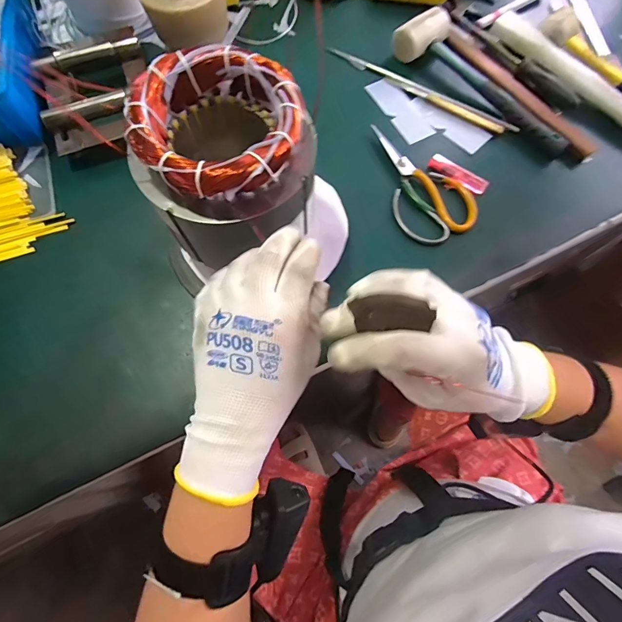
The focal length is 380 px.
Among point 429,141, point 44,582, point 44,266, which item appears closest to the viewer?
point 44,266

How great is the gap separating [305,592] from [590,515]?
388 millimetres

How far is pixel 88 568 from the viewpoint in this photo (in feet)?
3.676

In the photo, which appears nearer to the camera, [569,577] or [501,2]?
[569,577]

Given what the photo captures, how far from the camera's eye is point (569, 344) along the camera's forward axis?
3.695ft

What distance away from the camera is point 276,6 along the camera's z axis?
0.602m

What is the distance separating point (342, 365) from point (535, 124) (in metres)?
0.478

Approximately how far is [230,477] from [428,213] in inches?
14.80

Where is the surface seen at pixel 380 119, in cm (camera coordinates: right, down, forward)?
(9.9, -27.1, 52.5)

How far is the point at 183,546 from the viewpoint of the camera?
0.820 feet

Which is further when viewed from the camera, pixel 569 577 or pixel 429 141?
pixel 429 141

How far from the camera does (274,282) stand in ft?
0.815

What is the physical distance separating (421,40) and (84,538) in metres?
1.435

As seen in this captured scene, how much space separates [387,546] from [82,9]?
0.786 meters

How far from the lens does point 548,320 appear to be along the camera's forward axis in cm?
113.4

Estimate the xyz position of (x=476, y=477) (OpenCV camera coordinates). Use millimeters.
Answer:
(212, 210, 492)

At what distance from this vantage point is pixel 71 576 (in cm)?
109.5

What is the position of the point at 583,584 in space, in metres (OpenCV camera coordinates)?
(0.140, 0.139, 0.198)

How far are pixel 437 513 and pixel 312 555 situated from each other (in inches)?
8.04

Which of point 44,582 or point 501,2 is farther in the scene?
point 44,582

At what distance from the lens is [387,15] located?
0.598 meters

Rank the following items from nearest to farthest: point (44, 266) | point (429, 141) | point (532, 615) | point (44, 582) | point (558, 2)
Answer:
point (532, 615) < point (44, 266) < point (429, 141) < point (558, 2) < point (44, 582)

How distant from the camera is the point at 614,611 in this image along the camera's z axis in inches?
7.21
